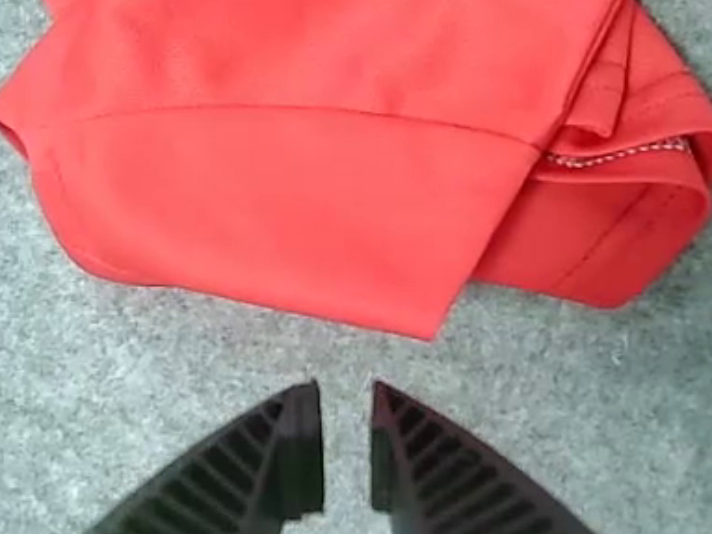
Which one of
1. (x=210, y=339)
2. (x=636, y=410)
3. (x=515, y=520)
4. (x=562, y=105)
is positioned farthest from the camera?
(x=210, y=339)

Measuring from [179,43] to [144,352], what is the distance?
0.089 m

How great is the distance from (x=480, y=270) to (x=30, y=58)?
5.29 inches

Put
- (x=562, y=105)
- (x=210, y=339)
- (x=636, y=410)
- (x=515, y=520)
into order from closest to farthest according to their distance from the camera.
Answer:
1. (x=515, y=520)
2. (x=562, y=105)
3. (x=636, y=410)
4. (x=210, y=339)

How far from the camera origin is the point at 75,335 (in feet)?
0.817

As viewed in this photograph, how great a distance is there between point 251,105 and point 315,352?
7.0cm

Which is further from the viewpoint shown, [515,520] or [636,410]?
[636,410]

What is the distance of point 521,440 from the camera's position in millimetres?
225

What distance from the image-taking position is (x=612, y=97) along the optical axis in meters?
0.203

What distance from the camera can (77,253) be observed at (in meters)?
0.234

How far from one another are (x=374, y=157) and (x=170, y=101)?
55 mm

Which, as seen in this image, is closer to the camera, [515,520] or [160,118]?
[515,520]

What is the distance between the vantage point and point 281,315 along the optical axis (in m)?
0.237

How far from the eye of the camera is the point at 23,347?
0.252 metres

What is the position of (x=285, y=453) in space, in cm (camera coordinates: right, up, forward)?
(-1.0, -2.7, 12.1)

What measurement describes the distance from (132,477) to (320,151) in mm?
112

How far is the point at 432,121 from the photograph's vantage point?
0.206 meters

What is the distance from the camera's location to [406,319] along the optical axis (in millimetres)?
192

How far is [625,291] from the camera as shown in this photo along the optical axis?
20.9cm

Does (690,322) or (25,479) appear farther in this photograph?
(25,479)

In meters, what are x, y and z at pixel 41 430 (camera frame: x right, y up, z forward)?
(-0.093, -0.048, 0.251)

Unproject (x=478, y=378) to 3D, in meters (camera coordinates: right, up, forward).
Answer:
(0.033, -0.030, 0.227)

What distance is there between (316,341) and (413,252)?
52 millimetres
